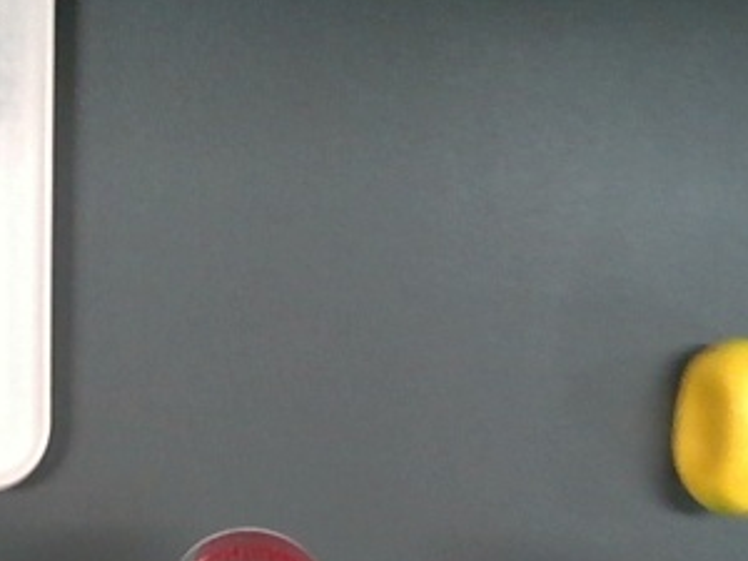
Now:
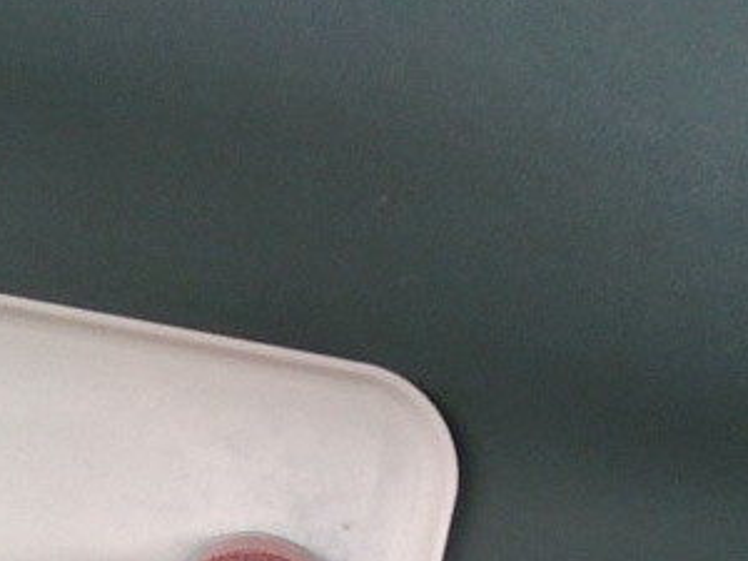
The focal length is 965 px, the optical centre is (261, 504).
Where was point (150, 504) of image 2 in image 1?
out of view
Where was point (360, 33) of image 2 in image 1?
out of view
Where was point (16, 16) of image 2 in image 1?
out of view
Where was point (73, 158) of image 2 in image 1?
out of view
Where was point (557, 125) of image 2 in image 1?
out of view
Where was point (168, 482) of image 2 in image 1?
out of view
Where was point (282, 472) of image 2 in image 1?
out of view
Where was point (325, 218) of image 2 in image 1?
out of view
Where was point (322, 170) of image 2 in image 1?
out of view
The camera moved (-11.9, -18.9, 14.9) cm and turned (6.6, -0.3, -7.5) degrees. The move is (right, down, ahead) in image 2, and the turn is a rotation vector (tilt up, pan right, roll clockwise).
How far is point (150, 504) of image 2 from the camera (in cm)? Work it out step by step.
Match in image 1: out of view, so can't triangulate
Estimated depth: about 30.8 cm
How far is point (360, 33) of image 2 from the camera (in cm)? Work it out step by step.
Match in image 1: out of view, so can't triangulate
Estimated depth: about 28.8 cm
